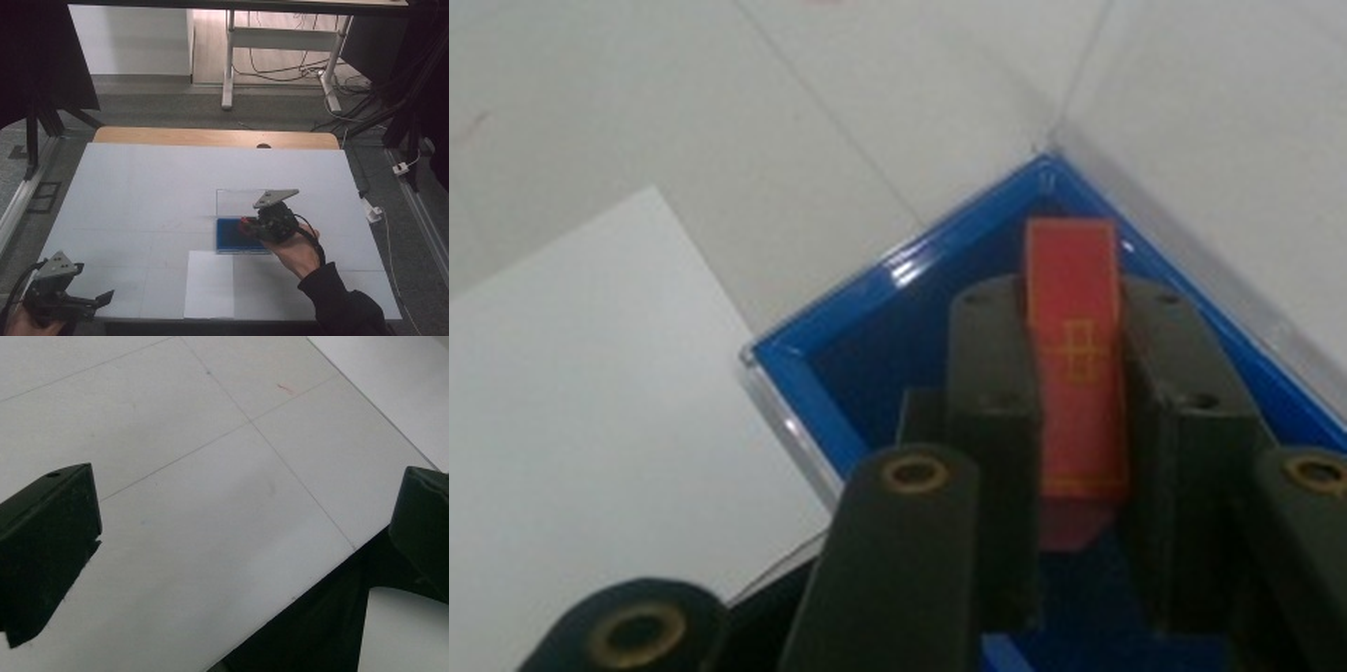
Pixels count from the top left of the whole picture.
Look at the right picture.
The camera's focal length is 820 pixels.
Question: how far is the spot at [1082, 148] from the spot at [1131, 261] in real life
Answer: 5 centimeters

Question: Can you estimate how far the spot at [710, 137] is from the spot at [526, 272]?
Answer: 6 centimeters

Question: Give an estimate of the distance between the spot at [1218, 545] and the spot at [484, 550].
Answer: 16 centimeters

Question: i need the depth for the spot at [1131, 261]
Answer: 17 centimeters

